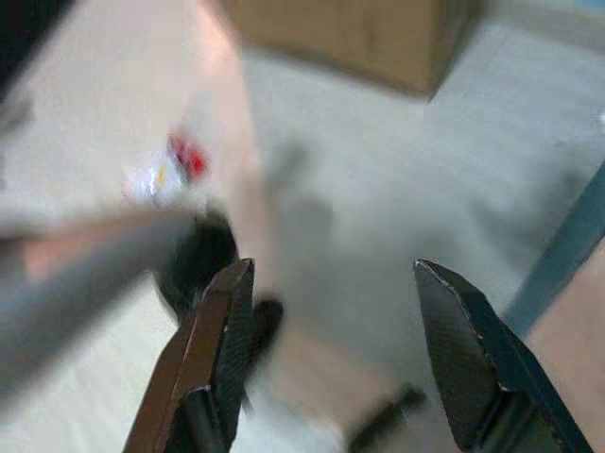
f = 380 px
1. Which one is deeper in the image, the surface at (450, 126) or the surface at (276, 125)?
The surface at (276, 125).
2. Tell me the distance from the viewpoint to the surface at (321, 78). Answer in cm.
Roughly 78.8 centimeters.
3. Looking at this photo, what's the depth of the surface at (441, 291) in cm?
Roughly 9.3 centimeters.
